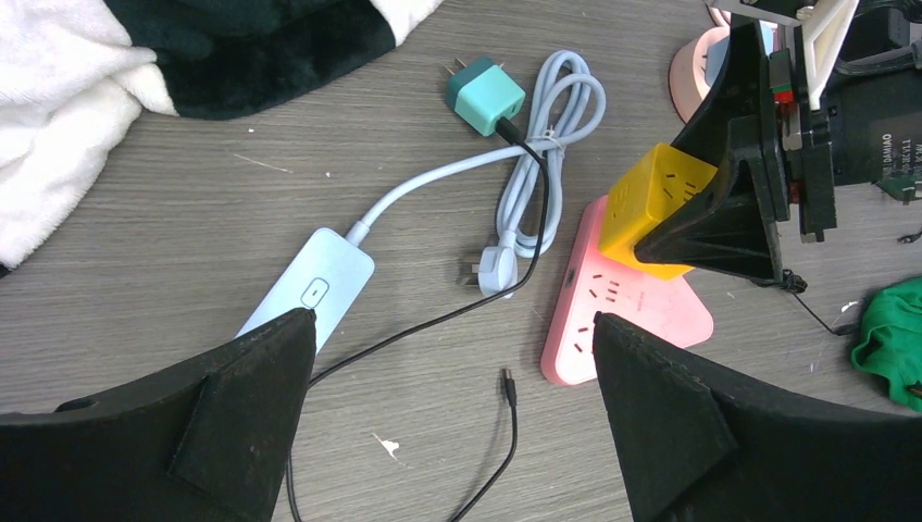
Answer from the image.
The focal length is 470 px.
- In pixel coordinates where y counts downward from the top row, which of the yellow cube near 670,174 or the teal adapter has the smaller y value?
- The teal adapter.
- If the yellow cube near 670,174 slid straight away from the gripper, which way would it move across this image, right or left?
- Right.
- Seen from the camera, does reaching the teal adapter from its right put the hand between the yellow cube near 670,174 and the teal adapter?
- Yes.
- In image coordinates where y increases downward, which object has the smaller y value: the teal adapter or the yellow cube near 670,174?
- The teal adapter.
